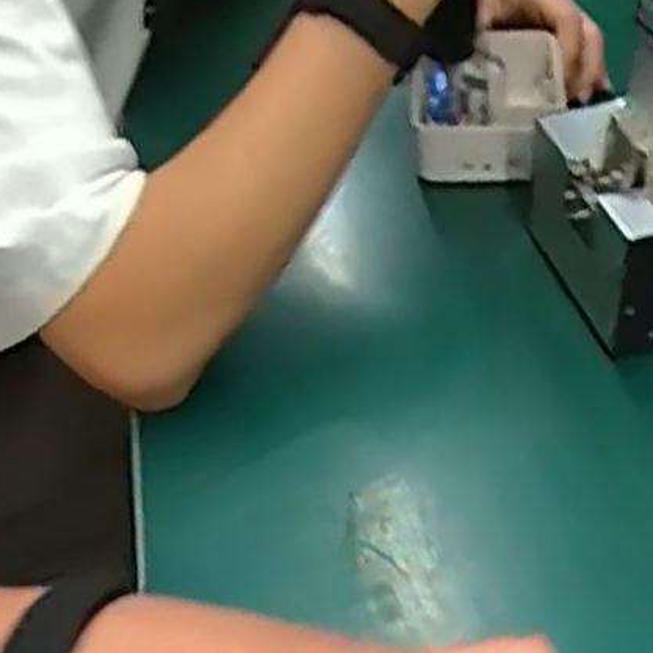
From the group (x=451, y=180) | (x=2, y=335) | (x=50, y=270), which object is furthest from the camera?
(x=451, y=180)

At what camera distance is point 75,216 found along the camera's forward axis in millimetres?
472

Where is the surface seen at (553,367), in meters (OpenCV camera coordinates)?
(0.128, 0.023, 0.549)

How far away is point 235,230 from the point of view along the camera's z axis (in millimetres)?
483

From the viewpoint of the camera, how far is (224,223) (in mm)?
481

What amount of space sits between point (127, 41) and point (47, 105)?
0.305m

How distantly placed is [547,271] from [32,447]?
1.215ft

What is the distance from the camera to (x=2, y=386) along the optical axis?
0.675m

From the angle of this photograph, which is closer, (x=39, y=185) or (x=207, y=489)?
(x=39, y=185)

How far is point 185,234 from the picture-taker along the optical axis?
1.556 feet

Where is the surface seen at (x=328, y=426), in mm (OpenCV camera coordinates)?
(1, 60, 589)

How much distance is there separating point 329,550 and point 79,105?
0.283 meters

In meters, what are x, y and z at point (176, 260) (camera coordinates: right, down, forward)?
(-0.069, -0.029, 0.476)

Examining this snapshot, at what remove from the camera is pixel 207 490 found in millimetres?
594

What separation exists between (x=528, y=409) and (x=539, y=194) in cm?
12.8

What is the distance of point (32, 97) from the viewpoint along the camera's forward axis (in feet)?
1.595

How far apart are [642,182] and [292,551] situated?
0.294 meters

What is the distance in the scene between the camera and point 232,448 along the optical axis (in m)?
0.590

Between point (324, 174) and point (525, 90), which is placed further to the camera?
point (525, 90)

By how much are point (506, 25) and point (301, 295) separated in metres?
0.282

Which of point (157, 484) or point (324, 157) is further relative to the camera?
point (157, 484)

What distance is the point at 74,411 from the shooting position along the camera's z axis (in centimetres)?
68.2

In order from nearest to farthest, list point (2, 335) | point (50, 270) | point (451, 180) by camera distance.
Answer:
point (50, 270) → point (2, 335) → point (451, 180)
